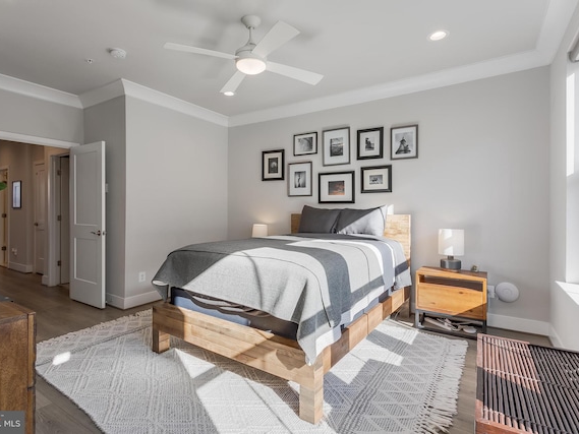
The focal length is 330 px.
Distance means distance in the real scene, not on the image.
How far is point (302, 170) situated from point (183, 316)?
8.81 feet

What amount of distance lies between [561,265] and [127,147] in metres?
4.39

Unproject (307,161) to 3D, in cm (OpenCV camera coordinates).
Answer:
(24, -76, 447)

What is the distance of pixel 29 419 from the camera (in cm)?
112

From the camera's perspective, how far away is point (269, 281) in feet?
6.53

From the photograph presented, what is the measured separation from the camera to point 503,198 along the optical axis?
3279mm

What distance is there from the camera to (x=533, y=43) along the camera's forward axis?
294cm

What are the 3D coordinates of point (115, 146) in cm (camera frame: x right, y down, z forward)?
(-209, -84, 385)

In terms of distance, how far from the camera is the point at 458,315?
3029 millimetres

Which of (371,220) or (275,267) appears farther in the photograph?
(371,220)

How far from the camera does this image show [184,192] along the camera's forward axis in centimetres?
449

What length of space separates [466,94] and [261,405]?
3478 mm

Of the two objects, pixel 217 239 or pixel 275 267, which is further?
pixel 217 239

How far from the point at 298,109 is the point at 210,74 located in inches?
55.2

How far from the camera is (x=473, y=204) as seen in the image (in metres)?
3.41

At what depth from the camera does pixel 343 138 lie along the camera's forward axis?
164 inches

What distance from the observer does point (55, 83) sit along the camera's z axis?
371 centimetres

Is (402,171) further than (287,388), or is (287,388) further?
(402,171)

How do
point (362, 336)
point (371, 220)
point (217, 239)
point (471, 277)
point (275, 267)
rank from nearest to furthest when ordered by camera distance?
point (275, 267) < point (362, 336) < point (471, 277) < point (371, 220) < point (217, 239)

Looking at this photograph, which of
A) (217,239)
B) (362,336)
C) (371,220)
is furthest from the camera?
(217,239)

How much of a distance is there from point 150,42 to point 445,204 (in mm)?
3292

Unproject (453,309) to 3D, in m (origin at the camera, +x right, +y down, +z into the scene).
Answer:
(1.50, 0.85, 3.05)

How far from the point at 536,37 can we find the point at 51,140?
5.17 meters
